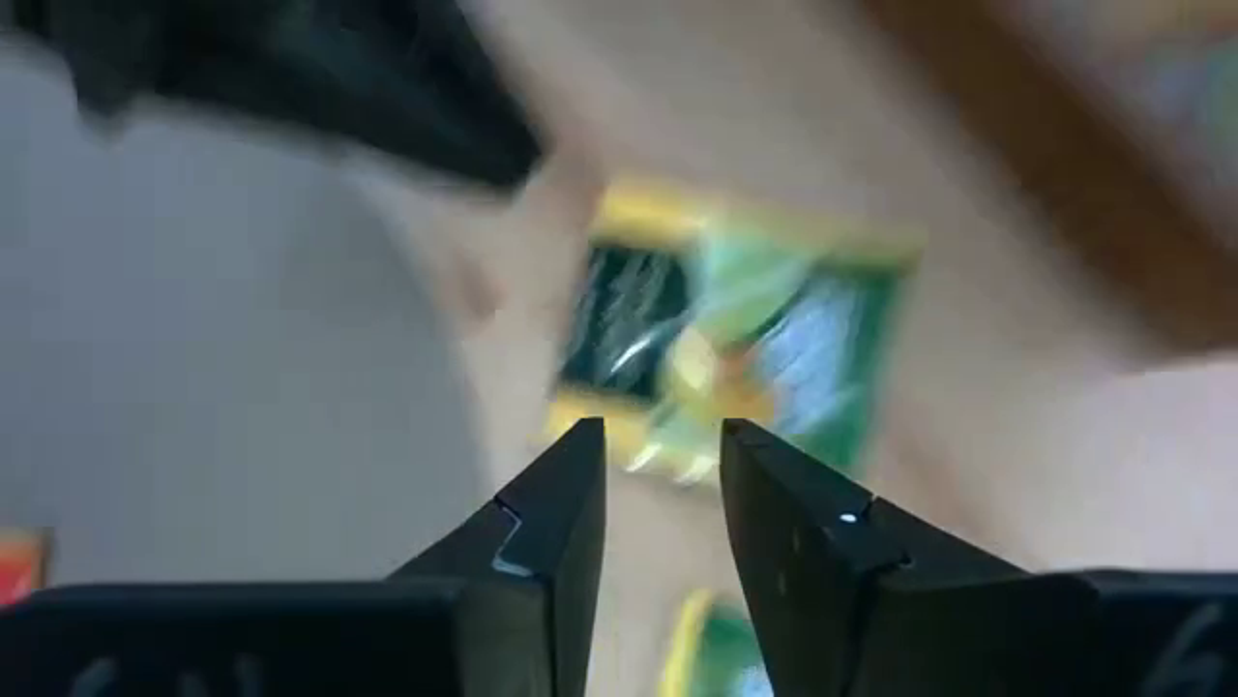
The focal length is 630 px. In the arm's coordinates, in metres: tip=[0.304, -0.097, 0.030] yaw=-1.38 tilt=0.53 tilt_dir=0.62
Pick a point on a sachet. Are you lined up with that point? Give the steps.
Sachet: at (745, 359)
Where the gripper would land: (699, 447)
Offset right in the picture ≈ 0.011 m
Offset up in the picture ≈ 0.020 m
Picture right, in the arm's axes = (cos(yaw), sin(yaw)) = (cos(-1.38), sin(-1.38)) = (0.190, -0.982)
Picture up, in the arm's axes = (-sin(yaw), cos(yaw)) = (0.982, 0.190)
Move = offset right · picture right + offset up · picture up = 0.011 · (0.190, -0.982) + 0.020 · (0.982, 0.190) = (0.022, -0.007) m
Goal = tip + move = (0.304, -0.097) + (0.022, -0.007) = (0.326, -0.104) m
Distance to move = √(0.022² + (-0.007)²) = 0.023 m
Lined up (within 0.02 m)? 0.023 ≥ 0.02, so no
